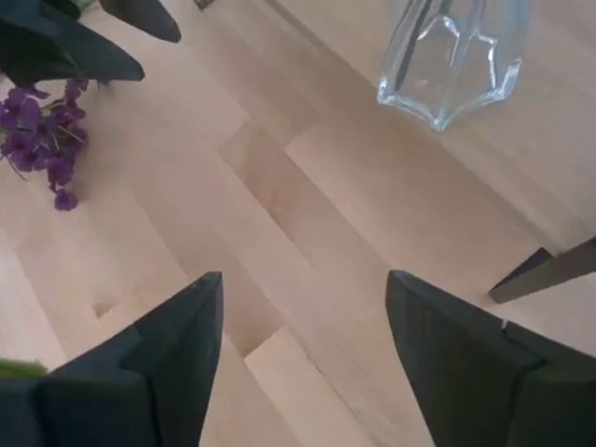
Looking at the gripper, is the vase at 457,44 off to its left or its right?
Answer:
Confirmed: right.
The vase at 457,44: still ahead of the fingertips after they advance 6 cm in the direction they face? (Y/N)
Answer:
Y
